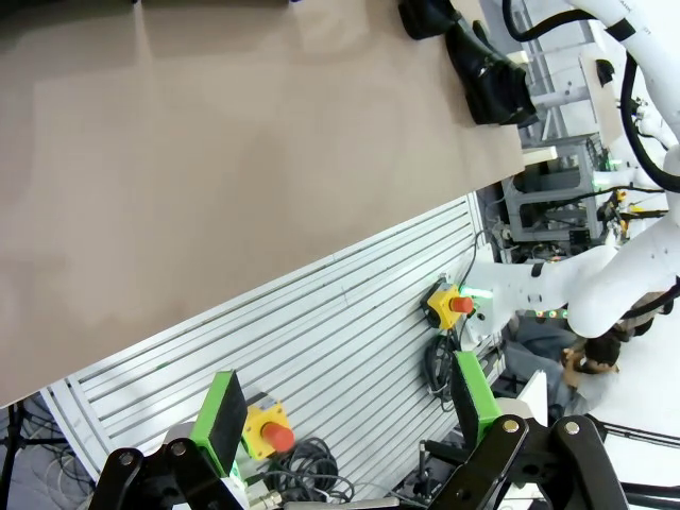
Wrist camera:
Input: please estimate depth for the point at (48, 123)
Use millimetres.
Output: 285 millimetres
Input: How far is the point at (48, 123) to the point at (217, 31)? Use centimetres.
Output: 23.1 centimetres
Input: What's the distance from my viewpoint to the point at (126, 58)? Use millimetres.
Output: 333 millimetres
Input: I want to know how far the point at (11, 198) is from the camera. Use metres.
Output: 0.265 metres
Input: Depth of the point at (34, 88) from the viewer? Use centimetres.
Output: 26.9 centimetres
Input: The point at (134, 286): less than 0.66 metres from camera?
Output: Yes
